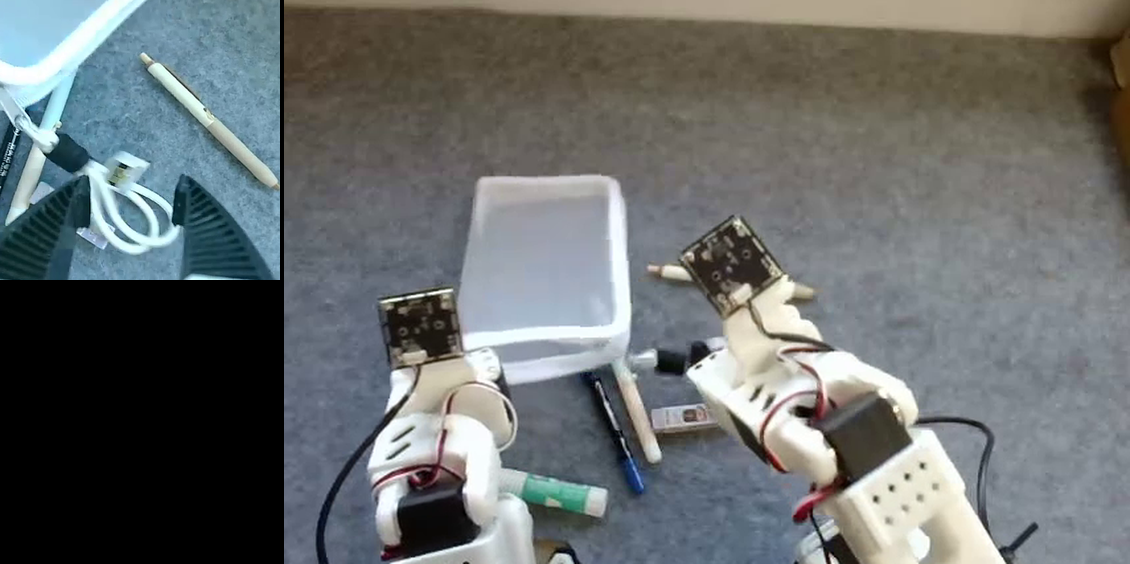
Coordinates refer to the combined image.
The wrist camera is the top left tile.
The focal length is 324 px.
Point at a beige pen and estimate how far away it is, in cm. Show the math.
Pixel: (208, 118)
Edges: (141, 53), (279, 189)
Size in pixels = sqrt((279 - 141)^2 + (189 - 53)^2) = 194 px
True size: about 14.4 cm
Distance = focal length * true size / size in pixels = 324 * 14.4 / 194 = 24.0 cm
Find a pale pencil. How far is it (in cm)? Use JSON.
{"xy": [29, 183], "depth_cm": 22.5}
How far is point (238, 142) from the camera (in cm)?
24.1
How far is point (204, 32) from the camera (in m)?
0.275
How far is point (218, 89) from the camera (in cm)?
26.1
